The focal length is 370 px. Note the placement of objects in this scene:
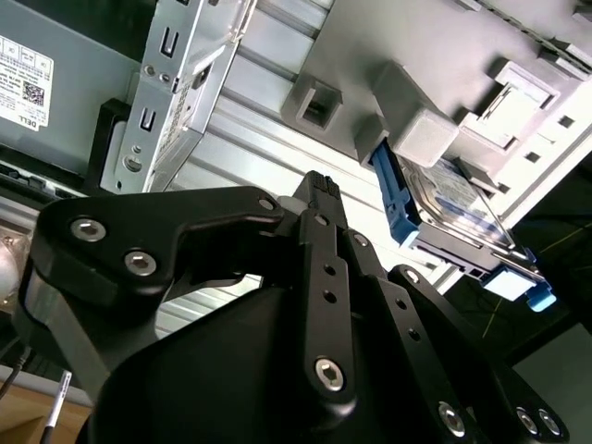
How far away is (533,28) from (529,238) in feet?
4.257

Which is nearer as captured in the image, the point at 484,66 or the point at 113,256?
the point at 113,256

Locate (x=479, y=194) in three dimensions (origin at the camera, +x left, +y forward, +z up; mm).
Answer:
(-157, 308, 22)

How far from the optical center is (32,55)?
17.4cm

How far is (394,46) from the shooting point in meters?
0.302

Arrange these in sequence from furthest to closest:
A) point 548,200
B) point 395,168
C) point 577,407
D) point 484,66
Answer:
point 577,407, point 548,200, point 484,66, point 395,168

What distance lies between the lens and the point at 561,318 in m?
1.588

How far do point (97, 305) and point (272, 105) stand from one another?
299 mm

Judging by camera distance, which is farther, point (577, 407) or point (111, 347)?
point (577, 407)

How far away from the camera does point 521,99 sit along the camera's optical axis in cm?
30.7

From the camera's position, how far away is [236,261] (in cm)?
11.0

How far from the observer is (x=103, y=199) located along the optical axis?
83mm

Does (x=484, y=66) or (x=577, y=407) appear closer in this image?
(x=484, y=66)

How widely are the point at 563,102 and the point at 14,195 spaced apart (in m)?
0.423

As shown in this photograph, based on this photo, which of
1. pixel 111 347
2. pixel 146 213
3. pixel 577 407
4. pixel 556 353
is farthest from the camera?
pixel 556 353

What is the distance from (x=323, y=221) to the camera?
125 millimetres

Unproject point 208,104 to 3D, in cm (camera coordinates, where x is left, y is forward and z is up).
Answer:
(7.9, 33.3, 10.5)

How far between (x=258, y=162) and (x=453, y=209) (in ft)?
0.651

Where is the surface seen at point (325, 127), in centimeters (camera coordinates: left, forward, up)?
(-2.5, 30.4, 7.7)

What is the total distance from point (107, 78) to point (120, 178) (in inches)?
1.96

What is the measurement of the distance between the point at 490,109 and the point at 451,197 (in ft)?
0.341

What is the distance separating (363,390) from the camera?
0.242 ft

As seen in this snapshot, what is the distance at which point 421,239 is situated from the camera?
22.6cm
